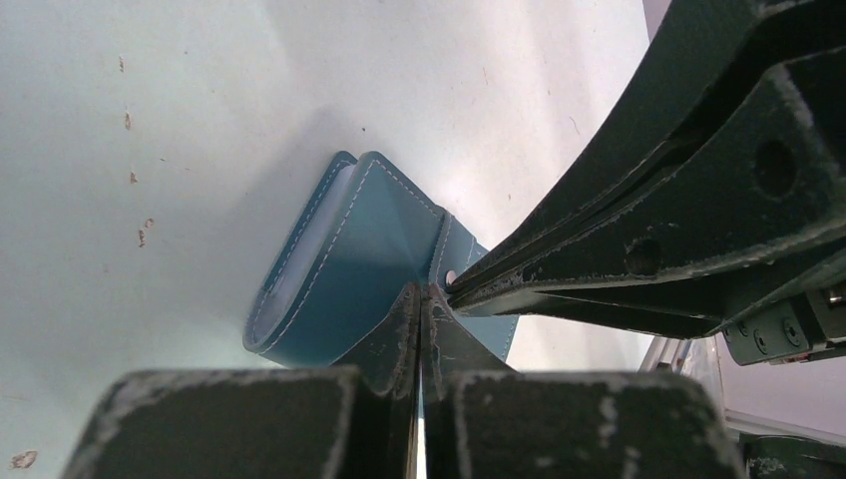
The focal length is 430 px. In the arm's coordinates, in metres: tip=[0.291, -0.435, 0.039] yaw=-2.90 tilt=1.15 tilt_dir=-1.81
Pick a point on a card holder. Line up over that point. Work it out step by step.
Card holder: at (371, 234)
Spot straight below the gripper: (420, 292)
Offset right in the image ≈ -0.020 m
Offset up in the image ≈ 0.019 m
Image right, in the arm's axes = (cos(yaw), sin(yaw)) = (cos(-2.90), sin(-2.90)) = (-0.971, -0.239)
Image up, in the arm's axes = (-sin(yaw), cos(yaw)) = (0.239, -0.971)
Move = offset right × image right + offset up × image up = -0.020 × (-0.971, -0.239) + 0.019 × (0.239, -0.971) = (0.024, -0.014) m
New position = tip + move = (0.291, -0.435) + (0.024, -0.014) = (0.315, -0.449) m
Length of the move = √(0.024² + (-0.014)²) = 0.028 m
Lined up already (within 0.02 m)? 0.028 ≥ 0.02, so no
